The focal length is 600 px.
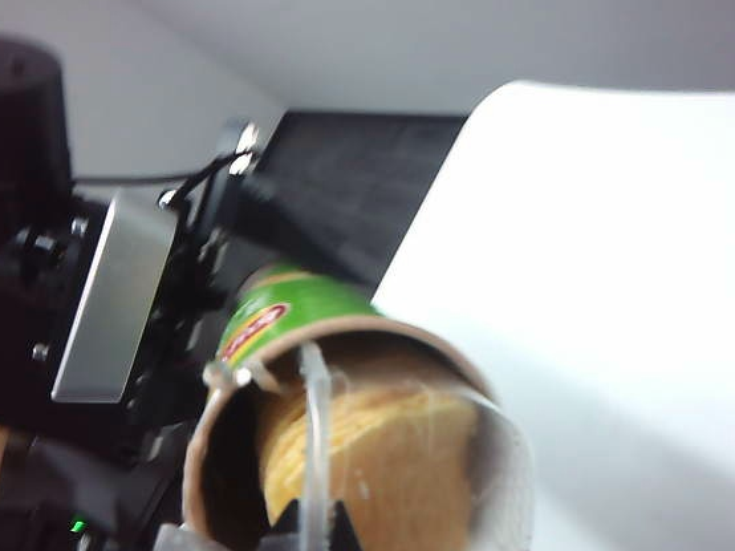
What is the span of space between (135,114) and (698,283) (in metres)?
2.858

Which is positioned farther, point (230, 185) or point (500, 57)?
point (500, 57)

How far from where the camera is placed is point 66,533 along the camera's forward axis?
1.695 ft

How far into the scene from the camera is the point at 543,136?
56.4cm

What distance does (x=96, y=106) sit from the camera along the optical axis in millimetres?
2704

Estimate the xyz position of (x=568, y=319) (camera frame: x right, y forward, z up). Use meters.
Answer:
(0.147, 0.442, -0.032)

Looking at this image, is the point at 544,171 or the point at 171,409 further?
the point at 544,171

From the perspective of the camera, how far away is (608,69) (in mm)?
1259

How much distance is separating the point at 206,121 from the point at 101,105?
19.51 inches

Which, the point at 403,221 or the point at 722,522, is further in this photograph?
the point at 403,221

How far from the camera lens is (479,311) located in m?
0.523

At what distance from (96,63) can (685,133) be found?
2.752 metres

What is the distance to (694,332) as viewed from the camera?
1.190 ft

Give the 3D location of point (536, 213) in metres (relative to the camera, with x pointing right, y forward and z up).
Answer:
(0.147, 0.522, 0.054)

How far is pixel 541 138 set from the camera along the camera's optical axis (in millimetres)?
562

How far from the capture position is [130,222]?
0.215 m
